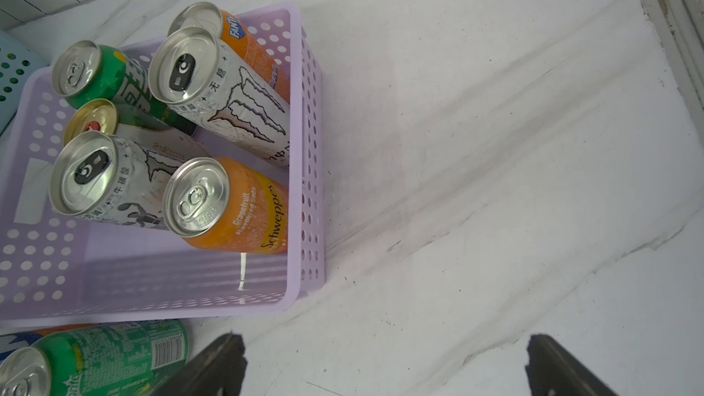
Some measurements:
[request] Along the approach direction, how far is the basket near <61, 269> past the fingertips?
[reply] ~19.3 cm
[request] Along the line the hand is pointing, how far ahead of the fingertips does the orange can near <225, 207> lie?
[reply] ~10.9 cm
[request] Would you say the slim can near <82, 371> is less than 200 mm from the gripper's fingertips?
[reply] no
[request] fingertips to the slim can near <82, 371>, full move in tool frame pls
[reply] 22.0 cm to the left, 12.1 cm down, 6.9 cm forward
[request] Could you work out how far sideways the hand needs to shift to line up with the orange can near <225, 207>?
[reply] 11.0 cm to the left
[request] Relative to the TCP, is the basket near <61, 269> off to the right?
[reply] no
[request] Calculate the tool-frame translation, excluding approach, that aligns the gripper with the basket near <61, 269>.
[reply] 37.1 cm to the left, 14.4 cm down
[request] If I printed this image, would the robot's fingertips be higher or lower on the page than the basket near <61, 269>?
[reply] lower
